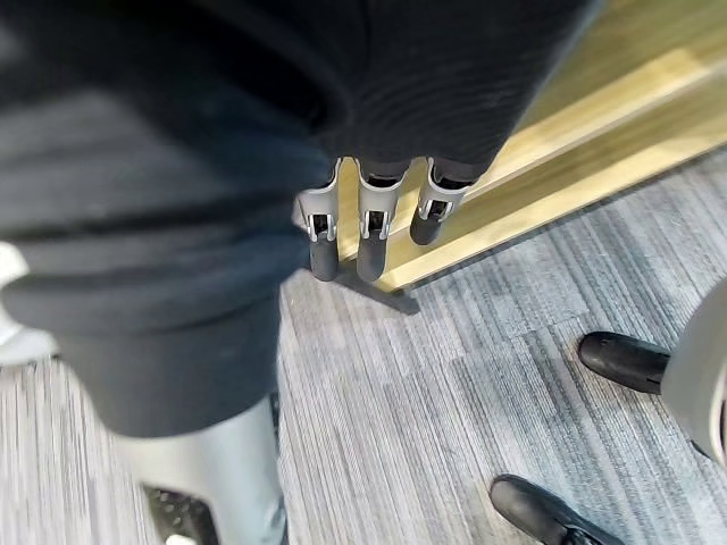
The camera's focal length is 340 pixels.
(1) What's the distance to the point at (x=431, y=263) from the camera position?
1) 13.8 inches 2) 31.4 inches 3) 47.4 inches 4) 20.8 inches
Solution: 4
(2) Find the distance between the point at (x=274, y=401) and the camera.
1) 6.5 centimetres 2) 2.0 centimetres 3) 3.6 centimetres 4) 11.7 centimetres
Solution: 1
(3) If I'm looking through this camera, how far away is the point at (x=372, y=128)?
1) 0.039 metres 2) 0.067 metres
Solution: 2
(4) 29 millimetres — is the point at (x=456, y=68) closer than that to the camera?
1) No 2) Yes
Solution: 1
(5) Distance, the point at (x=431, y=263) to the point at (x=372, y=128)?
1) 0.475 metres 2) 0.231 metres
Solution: 1
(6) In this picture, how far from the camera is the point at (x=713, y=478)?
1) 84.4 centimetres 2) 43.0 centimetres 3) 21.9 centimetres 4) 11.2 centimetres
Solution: 2
